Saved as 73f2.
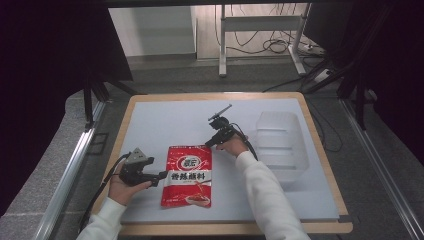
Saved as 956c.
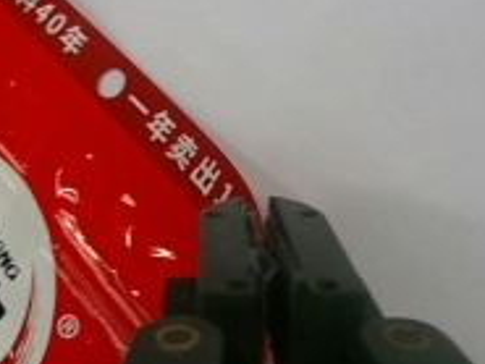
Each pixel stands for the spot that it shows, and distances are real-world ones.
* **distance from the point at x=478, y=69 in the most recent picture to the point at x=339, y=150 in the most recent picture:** 32 mm
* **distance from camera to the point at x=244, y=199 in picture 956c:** 125 mm
